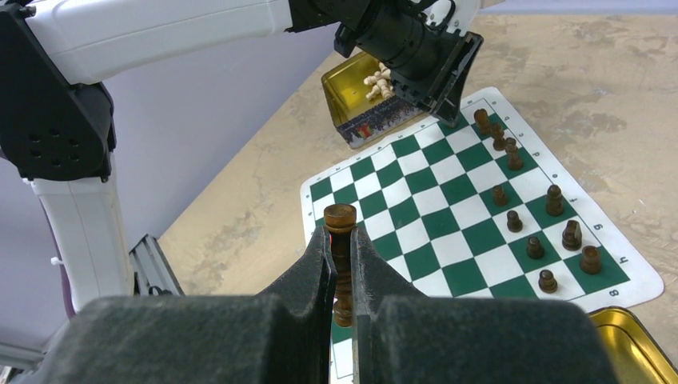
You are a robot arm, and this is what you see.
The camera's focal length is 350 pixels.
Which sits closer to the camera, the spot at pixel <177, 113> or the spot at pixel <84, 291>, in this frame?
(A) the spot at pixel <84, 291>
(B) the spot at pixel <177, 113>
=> A
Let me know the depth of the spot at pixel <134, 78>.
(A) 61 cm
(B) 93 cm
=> A
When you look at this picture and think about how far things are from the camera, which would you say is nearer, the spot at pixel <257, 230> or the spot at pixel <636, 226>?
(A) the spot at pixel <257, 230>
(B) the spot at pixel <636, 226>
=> B
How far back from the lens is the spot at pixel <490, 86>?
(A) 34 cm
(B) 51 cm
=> B
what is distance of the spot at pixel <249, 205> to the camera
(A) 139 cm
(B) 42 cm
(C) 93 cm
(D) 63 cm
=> D
